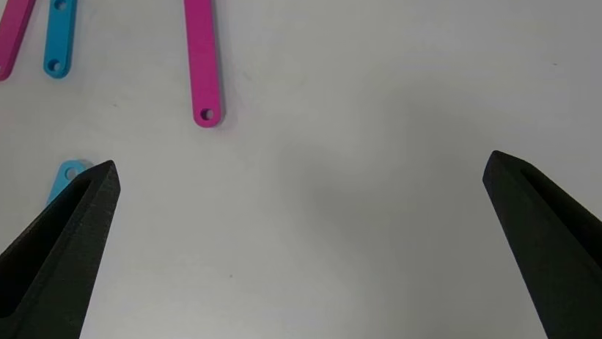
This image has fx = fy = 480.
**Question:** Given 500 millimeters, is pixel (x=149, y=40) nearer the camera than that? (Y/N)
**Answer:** Y

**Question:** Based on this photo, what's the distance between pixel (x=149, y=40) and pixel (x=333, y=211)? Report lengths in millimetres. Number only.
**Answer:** 193

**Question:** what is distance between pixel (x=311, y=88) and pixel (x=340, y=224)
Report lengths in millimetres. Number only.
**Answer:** 103

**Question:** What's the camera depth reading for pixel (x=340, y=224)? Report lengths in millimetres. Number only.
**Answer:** 335

